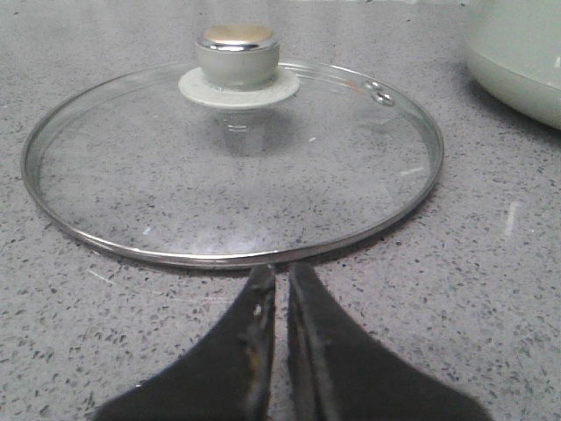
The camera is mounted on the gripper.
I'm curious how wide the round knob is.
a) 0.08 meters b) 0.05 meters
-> b
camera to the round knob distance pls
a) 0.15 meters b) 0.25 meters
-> b
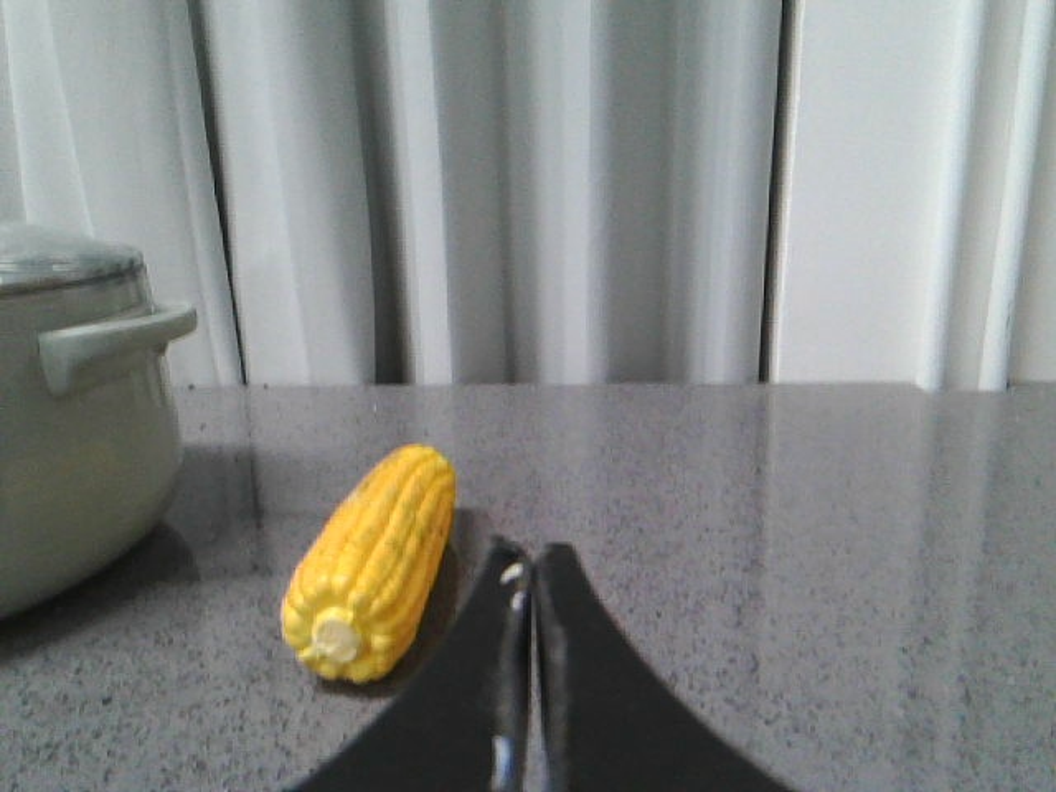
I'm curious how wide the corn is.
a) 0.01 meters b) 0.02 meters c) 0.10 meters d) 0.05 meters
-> d
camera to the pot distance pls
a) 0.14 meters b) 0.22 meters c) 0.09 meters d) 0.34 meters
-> d
